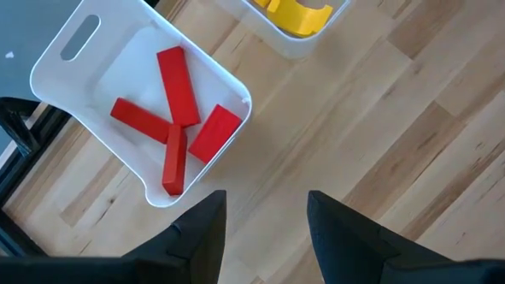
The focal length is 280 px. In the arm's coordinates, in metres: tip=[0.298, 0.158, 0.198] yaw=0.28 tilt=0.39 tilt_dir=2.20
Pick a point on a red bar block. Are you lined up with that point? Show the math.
Red bar block: at (171, 56)
Where the gripper would land: (281, 176)
Error right in the picture ≈ -0.125 m
Error up in the picture ≈ 0.138 m
Picture right, in the arm's axes = (cos(yaw), sin(yaw)) = (cos(0.28), sin(0.28)) = (0.961, 0.276)
Picture up, in the arm's axes = (-sin(yaw), cos(yaw)) = (-0.276, 0.961)
Move = error right × picture right + error up × picture up = -0.125 × (0.961, 0.276) + 0.138 × (-0.276, 0.961) = (-0.158, 0.098) m
Goal = tip + move = (0.298, 0.158) + (-0.158, 0.098) = (0.140, 0.256) m
Distance to move = √((-0.158)² + 0.098²) = 0.186 m
Lined up (within 0.02 m)? 0.186 ≥ 0.02, so no
